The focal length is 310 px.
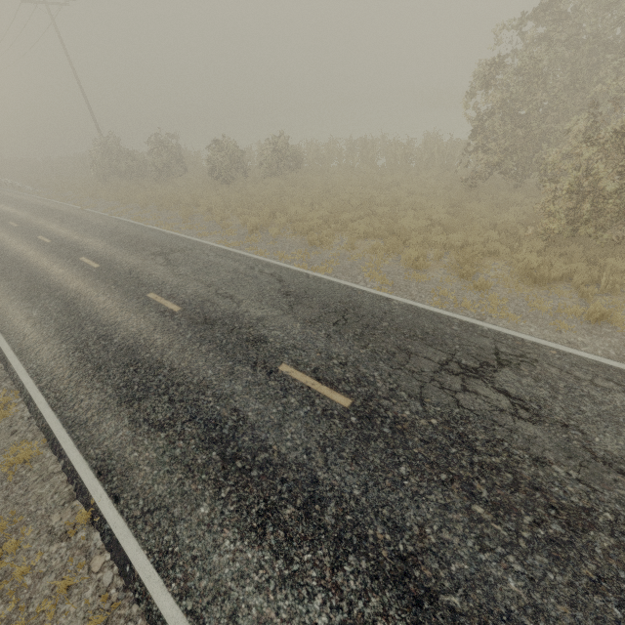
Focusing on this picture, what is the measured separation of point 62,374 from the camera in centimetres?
748

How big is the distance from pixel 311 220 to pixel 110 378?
9527 mm

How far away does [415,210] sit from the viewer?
13.9m

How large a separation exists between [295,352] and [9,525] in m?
5.50

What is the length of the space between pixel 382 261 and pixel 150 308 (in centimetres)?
733

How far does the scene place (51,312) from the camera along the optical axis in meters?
9.89

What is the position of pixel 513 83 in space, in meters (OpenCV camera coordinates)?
(7.10, -8.11, 11.06)

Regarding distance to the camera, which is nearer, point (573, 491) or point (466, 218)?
point (573, 491)

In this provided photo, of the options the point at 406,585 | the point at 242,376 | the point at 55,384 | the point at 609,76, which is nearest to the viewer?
the point at 406,585

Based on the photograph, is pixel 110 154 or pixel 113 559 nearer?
pixel 113 559

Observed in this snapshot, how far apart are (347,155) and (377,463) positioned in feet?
72.1

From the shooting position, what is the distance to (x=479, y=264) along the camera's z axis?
9602mm

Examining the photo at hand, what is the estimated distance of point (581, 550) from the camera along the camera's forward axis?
145 inches

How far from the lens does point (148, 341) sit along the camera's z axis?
26.2 ft

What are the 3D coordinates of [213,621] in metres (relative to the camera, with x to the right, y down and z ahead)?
(-1.16, 3.62, 3.66)

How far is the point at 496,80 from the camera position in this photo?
443 inches

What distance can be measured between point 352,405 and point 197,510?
115 inches

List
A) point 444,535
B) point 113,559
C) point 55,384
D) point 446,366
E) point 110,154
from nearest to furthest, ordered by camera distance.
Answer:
1. point 444,535
2. point 113,559
3. point 446,366
4. point 55,384
5. point 110,154

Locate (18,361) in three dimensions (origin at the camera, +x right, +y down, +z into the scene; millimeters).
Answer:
(-7670, 1285, 8141)

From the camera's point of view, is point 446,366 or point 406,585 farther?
point 446,366

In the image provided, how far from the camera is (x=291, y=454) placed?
200 inches
